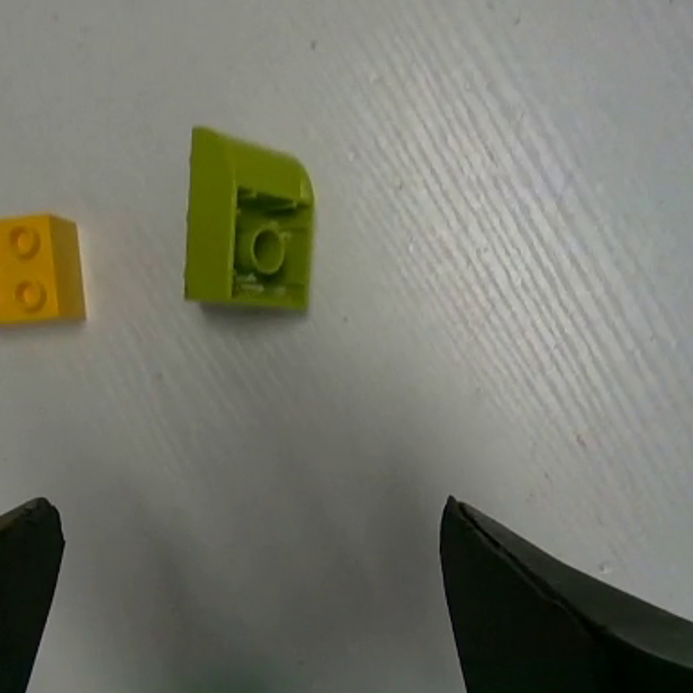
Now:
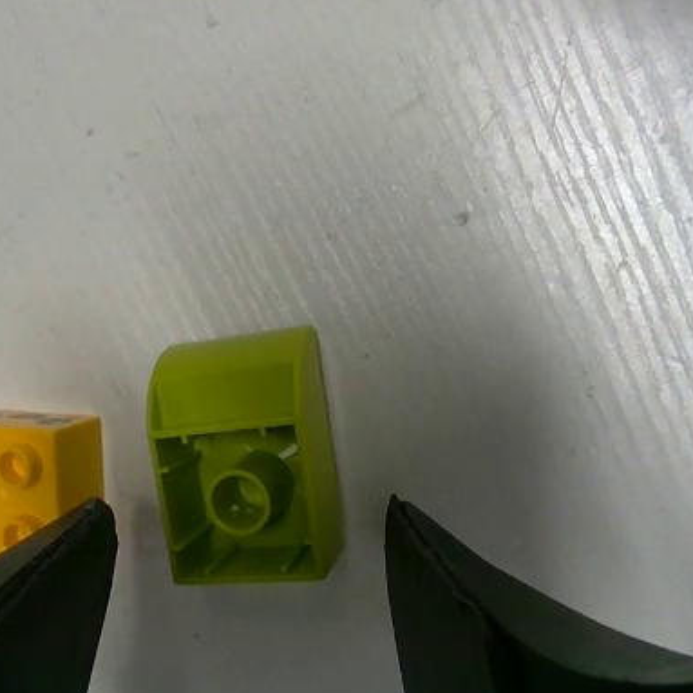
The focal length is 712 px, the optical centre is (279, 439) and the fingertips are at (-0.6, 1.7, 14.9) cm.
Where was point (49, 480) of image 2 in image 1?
[46, 252]
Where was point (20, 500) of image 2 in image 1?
[24, 270]
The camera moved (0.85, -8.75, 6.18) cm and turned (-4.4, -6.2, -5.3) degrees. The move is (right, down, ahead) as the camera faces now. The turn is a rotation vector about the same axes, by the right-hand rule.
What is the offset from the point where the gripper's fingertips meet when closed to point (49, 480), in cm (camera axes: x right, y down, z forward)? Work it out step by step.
Same point in image 1: (46, 252)
Lens distortion: small
Without the rotation = (46, 252) rotated by (4.4, 6.2, 5.3) degrees = (145, 181)
Parallax in y = 181 - 480 = -299 px
Pixels from centre = 181 - 439 = -258 px
Depth = (focal length × move down - pixels from centre × move ahead) / parallax = (712 × (-8.75) - (-258) × 6.18) / (-299) = (-6230 - (-1594.44)) / (-299) = -4635.56 / (-299) = 15.5 cm
Right of the camera = (x - centre x) × depth / focal length = (49 - 279) × 15.5 / 712 = -5.0 cm
Down from the camera = (y - centre y) × depth / focal length = (480 - 439) × 15.5 / 712 = 0.9 cm
From the fingertips = (right, down, depth) - fingertips = (-5.0, 0.9, 15.5) - (-0.6, 1.7, 14.9) = (-4.4, -0.8, 0.6) cm
Between the fingers? maybe
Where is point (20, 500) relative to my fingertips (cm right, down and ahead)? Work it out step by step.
Same point in image 1: (24, 270)
Lens distortion: small
Without the rotation = (24, 270) rotated by (4.4, 6.2, 5.3) degrees = (122, 198)
Parallax in y = 198 - 500 = -302 px
Pixels from centre = 198 - 439 = -241 px
Depth = (focal length × move down - pixels from centre × move ahead) / parallax = (712 × (-8.75) - (-241) × 6.18) / (-302) = (-6230 - (-1489.38)) / (-302) = -4740.62 / (-302) = 15.7 cm
Right of the camera = (x - centre x) × depth / focal length = (20 - 279) × 15.7 / 712 = -5.7 cm
Down from the camera = (y - centre y) × depth / focal length = (500 - 439) × 15.7 / 712 = 1.3 cm
From the fingertips = (right, down, depth) - fingertips = (-5.7, 1.3, 15.7) - (-0.6, 1.7, 14.9) = (-5.1, -0.4, 0.8) cm
Between the fingers? no
